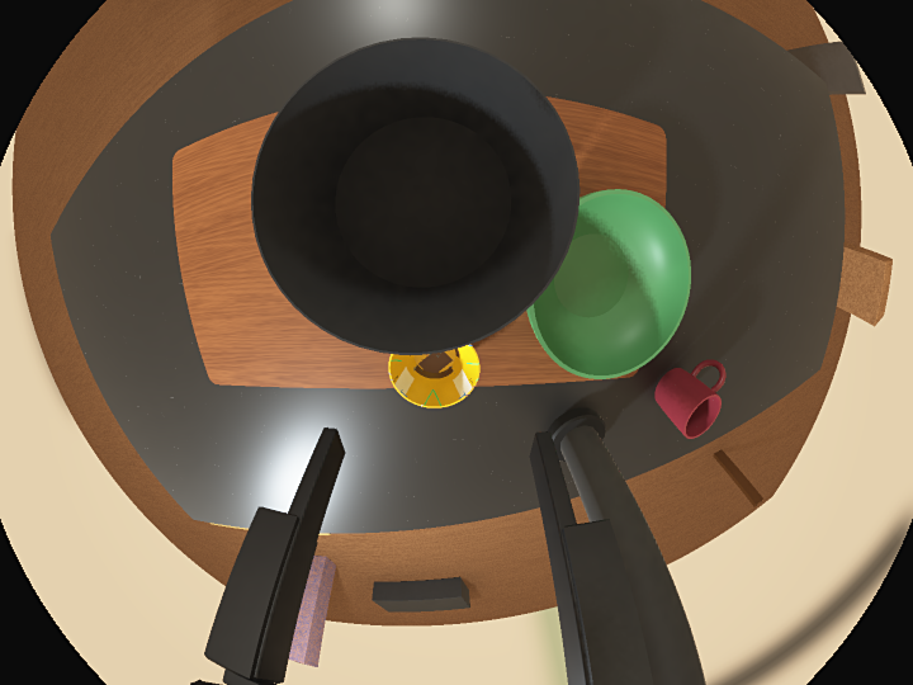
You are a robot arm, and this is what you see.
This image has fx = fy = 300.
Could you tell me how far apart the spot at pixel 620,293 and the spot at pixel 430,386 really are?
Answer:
0.251m
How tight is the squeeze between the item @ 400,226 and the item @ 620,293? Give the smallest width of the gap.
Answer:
0.011m
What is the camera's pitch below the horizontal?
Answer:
66°
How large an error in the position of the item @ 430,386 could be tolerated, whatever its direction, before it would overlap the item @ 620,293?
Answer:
0.061m
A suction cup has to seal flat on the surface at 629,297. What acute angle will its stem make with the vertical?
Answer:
29°
